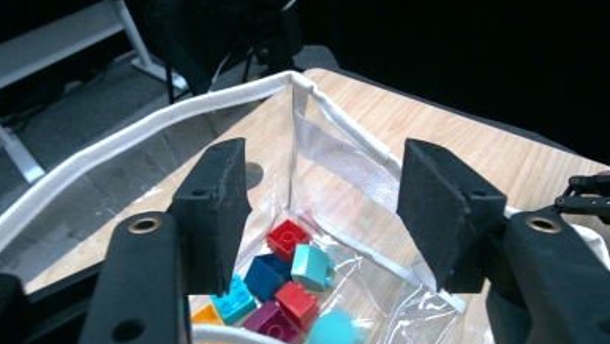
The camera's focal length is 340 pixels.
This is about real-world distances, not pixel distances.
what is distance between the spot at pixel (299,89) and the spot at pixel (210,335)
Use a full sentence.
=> distance from the spot at pixel (299,89) to the spot at pixel (210,335) is roughly 0.14 metres
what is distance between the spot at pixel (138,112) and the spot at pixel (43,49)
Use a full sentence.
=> distance from the spot at pixel (138,112) to the spot at pixel (43,49) is roughly 0.46 metres
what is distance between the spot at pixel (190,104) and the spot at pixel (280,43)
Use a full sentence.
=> distance from the spot at pixel (190,104) to the spot at pixel (280,43) is roughly 1.18 metres
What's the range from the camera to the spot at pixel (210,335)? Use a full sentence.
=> The estimated depth of the spot at pixel (210,335) from the camera is 0.13 metres.
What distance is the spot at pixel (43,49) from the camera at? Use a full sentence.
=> Along the camera's viewing axis, the spot at pixel (43,49) is 1.54 metres out.
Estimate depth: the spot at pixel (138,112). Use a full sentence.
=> From the viewpoint of this photo, the spot at pixel (138,112) is 1.70 metres away.
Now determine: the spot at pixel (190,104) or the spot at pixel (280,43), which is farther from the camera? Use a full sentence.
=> Of the spot at pixel (190,104) and the spot at pixel (280,43), the one farther from the camera is the spot at pixel (280,43).
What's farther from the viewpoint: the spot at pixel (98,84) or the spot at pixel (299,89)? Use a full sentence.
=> In this photo, of the spot at pixel (98,84) and the spot at pixel (299,89), the more distant one is the spot at pixel (98,84).
